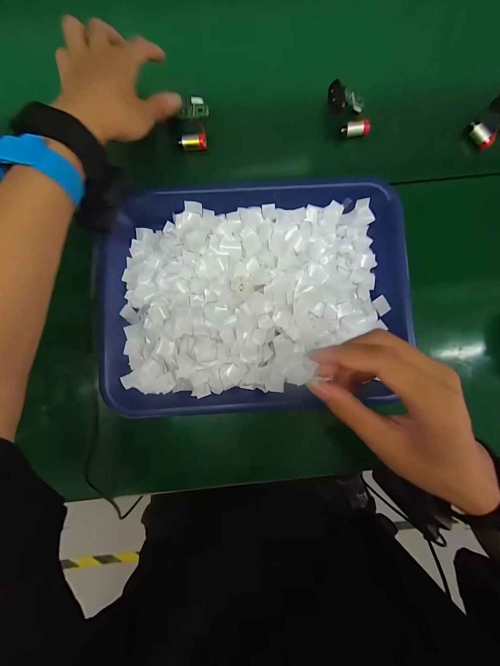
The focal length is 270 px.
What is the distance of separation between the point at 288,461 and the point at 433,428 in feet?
1.423

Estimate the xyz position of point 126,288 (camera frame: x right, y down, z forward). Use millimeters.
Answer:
(-141, -50, 303)

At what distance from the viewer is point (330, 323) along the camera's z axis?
0.983 ft

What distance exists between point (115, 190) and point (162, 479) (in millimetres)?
457

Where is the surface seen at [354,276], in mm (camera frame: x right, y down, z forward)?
(123, -67, 312)

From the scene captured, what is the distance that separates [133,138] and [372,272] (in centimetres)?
28.8

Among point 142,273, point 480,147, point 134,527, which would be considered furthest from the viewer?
point 134,527

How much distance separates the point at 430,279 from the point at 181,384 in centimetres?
53.0

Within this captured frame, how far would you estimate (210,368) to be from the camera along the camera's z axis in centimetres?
29.6

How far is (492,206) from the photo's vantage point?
1.373 ft

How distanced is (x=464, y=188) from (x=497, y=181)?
0.171 ft

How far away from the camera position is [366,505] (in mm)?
371

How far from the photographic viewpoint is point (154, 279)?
30.6 cm

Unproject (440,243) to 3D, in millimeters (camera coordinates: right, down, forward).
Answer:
(366, -173, 509)

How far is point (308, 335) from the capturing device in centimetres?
29.4

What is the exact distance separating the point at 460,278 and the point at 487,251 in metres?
0.062

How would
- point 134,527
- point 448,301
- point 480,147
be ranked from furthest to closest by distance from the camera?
1. point 448,301
2. point 134,527
3. point 480,147

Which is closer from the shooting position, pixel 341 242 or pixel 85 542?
pixel 341 242

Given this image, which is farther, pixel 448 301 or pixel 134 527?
pixel 448 301

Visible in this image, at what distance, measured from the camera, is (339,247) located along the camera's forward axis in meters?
0.313

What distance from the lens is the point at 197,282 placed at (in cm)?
30.7

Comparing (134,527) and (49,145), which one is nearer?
(49,145)

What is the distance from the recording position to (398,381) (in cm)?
15.5
